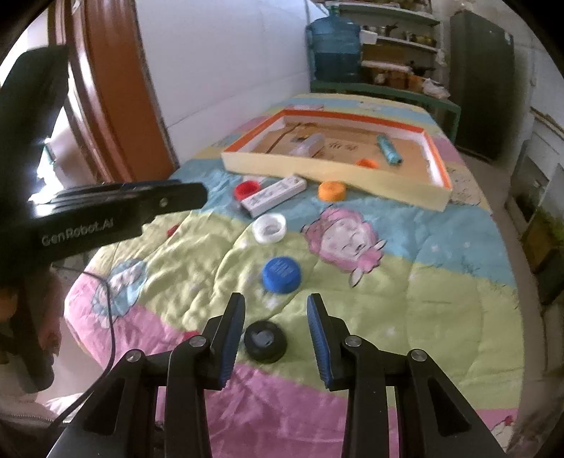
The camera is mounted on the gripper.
The segment joining the white remote at pixel (274,195) and the orange cap at pixel (331,190) has a length of 62 millimetres.
Relative to the camera, the white cap at pixel (268,228) sits at a depth of 216 millimetres.
The camera's distance to the red cap at pixel (247,189) comes out to 261 millimetres.
Looking at the blue cap at pixel (281,274) and the orange cap at pixel (331,190), the one further back is the orange cap.
The camera sees the shallow cardboard tray at pixel (331,170) at a depth of 242 millimetres.
A straight line from the red cap at pixel (247,189) to the black cap at pixel (264,340) would be 181 millimetres long.
